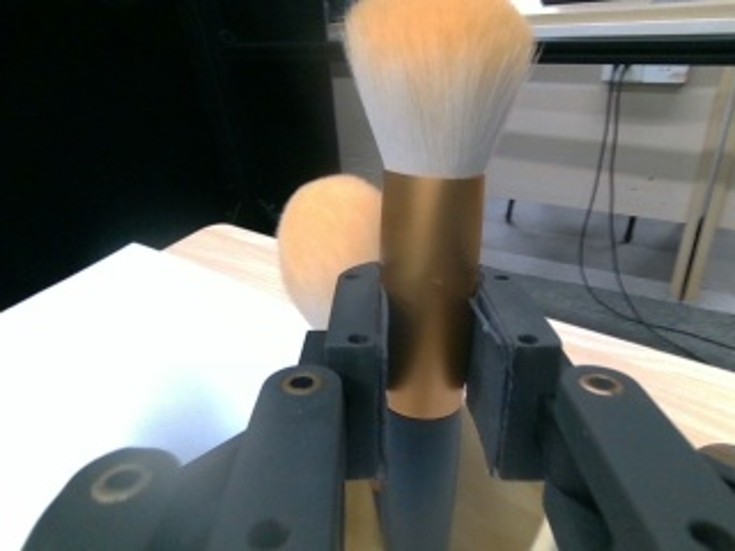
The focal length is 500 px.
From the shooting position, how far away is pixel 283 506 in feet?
0.160

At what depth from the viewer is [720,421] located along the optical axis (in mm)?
280

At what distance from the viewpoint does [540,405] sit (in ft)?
0.247

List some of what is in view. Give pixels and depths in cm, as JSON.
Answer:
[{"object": "taller brush", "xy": [432, 184], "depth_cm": 8.1}, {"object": "blurred tuft", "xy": [325, 246], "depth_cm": 13.5}]

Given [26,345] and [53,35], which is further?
[53,35]

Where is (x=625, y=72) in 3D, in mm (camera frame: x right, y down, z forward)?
(583, -459, 1102)

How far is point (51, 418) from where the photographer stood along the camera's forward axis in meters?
0.328

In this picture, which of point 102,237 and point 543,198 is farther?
point 543,198

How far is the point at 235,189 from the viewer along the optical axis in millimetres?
1497

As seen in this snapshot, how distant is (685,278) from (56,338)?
140.4cm

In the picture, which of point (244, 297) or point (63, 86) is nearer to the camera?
point (244, 297)

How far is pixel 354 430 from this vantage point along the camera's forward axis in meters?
0.076

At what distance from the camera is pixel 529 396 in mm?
75

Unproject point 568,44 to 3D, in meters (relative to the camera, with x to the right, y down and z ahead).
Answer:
(0.333, -0.383, 0.813)

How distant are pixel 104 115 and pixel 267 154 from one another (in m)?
0.406

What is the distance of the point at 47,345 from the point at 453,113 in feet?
1.389

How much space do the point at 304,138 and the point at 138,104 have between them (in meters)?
0.430

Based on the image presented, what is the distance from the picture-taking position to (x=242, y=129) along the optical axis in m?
1.401
